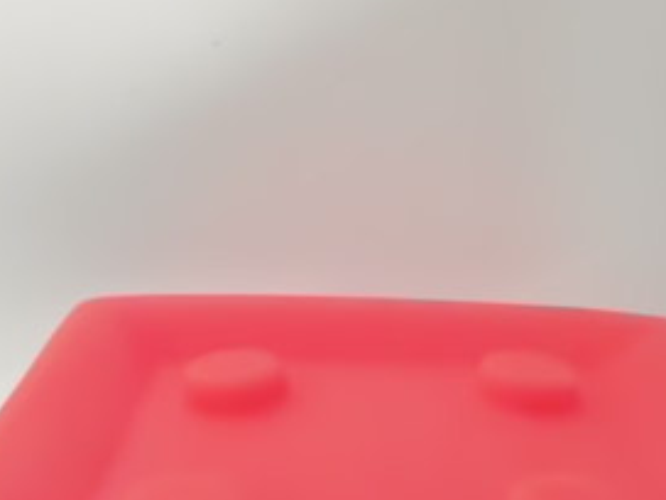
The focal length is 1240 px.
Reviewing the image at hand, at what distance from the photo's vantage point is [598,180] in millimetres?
138

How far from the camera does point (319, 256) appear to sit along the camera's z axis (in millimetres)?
141

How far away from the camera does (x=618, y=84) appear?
135mm

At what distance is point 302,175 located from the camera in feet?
0.46

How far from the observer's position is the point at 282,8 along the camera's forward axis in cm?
13.5

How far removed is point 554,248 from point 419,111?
0.86 inches

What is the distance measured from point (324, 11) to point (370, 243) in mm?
26

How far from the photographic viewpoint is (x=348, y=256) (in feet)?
0.46

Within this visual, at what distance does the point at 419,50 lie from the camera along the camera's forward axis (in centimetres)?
13.5

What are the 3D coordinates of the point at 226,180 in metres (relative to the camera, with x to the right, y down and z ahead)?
(-0.012, -0.008, 0.140)

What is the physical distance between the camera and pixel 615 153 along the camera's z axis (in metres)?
0.14

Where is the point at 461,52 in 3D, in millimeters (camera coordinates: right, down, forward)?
(14, -21, 135)

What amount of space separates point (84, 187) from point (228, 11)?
26mm

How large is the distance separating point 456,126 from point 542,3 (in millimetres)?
16

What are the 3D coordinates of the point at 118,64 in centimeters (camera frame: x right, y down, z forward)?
(-2.3, -2.0, 13.7)

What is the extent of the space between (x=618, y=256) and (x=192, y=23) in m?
0.05

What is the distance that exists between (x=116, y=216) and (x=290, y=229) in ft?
0.06

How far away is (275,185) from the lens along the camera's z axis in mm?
139
